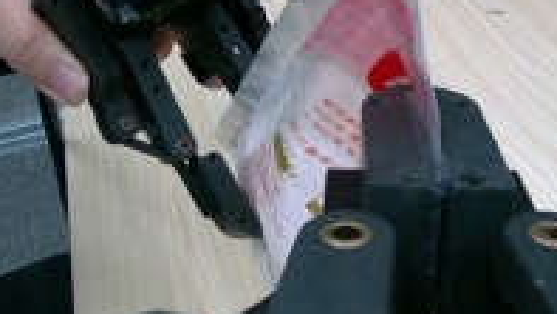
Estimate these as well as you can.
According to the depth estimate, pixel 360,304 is 2.4 inches from the camera.
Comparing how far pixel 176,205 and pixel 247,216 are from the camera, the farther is pixel 176,205.
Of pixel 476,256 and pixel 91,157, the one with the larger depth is pixel 91,157.
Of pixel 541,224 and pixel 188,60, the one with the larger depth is pixel 188,60.
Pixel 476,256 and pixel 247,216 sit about 6.6 inches from each other.
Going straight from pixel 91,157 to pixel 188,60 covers 8.0 inches.
